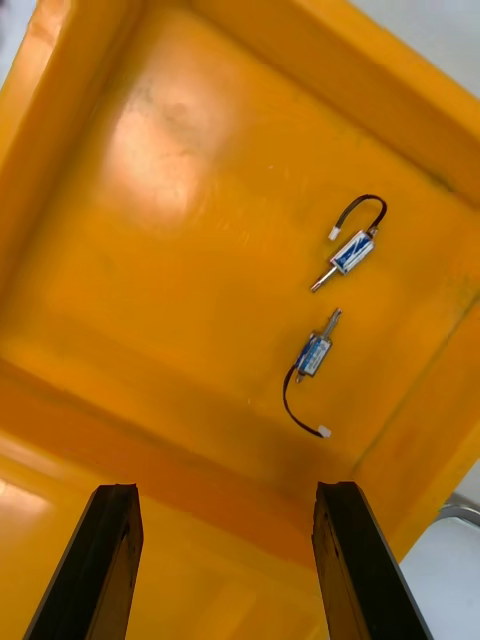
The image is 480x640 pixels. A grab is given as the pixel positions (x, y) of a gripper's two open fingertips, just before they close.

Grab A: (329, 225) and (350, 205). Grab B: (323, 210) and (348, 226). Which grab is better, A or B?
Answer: B

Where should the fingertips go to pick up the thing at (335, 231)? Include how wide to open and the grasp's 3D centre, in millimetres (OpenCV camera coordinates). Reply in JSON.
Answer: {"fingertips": [[324, 201], [354, 229]], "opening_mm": 29, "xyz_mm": [76, -66, 273]}

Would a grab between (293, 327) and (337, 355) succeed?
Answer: Yes

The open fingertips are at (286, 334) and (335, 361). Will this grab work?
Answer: Yes

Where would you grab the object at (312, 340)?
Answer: [[294, 330], [335, 352]]

